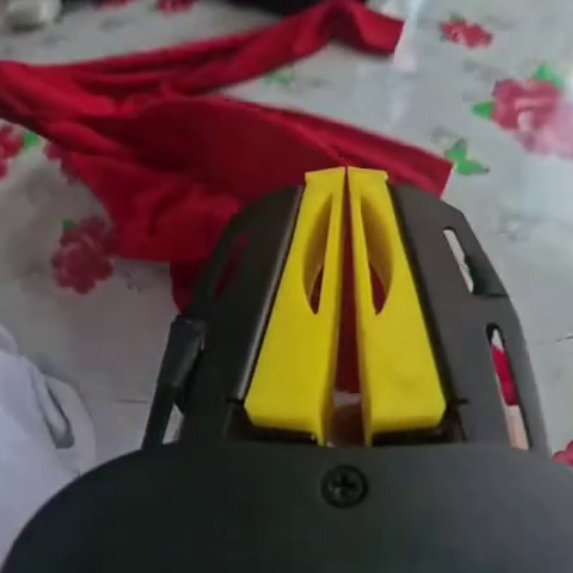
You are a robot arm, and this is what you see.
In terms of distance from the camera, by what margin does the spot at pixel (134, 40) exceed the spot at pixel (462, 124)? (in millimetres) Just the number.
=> 124
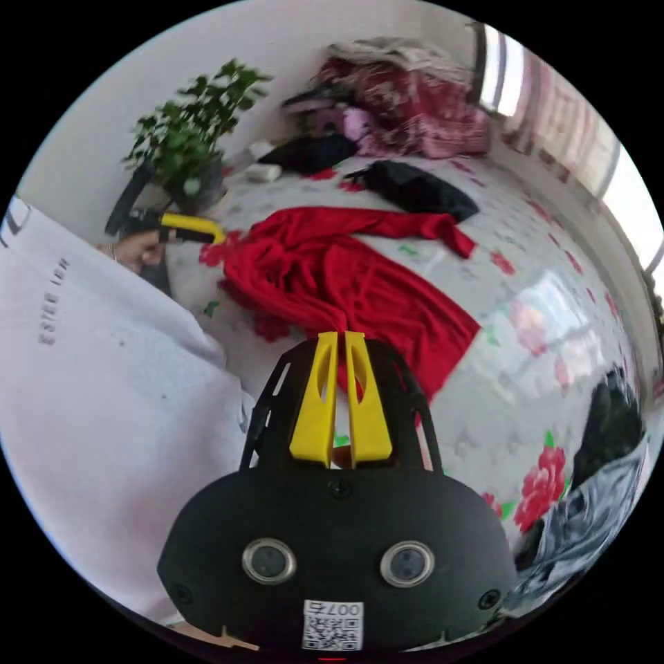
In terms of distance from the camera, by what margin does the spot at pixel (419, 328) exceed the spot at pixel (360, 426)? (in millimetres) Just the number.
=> 235
